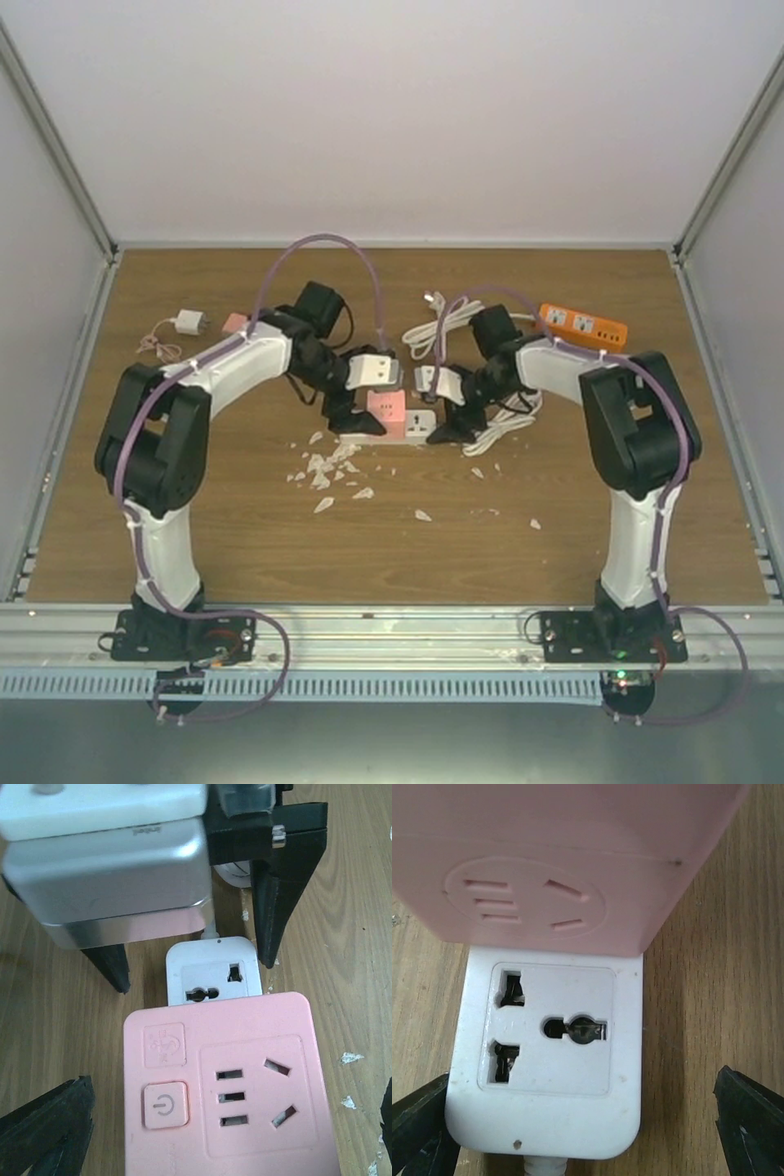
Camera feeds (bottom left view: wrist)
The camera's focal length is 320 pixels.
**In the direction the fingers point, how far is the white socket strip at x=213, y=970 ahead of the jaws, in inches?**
3.3 in

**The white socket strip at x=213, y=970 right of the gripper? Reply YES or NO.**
NO

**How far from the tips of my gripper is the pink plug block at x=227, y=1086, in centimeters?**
0.6 cm

